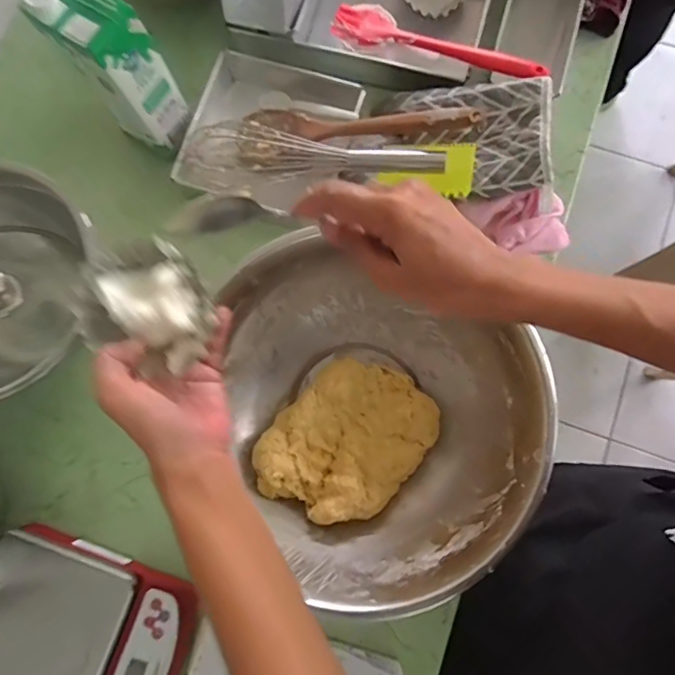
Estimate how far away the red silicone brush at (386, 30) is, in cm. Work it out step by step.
Edges: (337, 10), (543, 77)
Real size across the view ≈ 26.1 cm
Apparent size = √((543 − 337)² + (77 − 10)²) = 217 px
Focal length ≈ 490 px
Depth = focal length × real size / apparent size = 490 × 26.1 / 217 = 58.9 cm
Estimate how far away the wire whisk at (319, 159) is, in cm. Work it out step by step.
Edges: (182, 156), (446, 156)
Real size across the view ≈ 30.4 cm
Apparent size = 446 − 182 = 264 px
Depth = focal length × real size / apparent size = 490 × 30.4 / 264 = 56.4 cm
